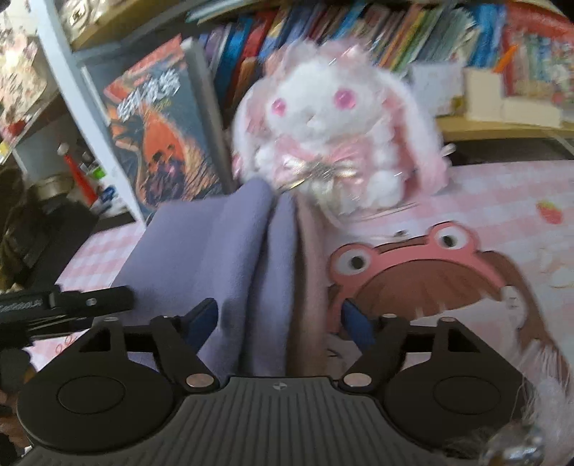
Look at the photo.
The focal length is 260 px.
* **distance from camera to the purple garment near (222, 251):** 7.4 in
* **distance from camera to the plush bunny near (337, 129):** 8.3 in
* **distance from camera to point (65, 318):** 4.8 in
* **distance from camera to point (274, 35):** 11.1 in
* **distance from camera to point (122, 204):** 18.9 in
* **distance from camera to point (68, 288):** 13.4 in
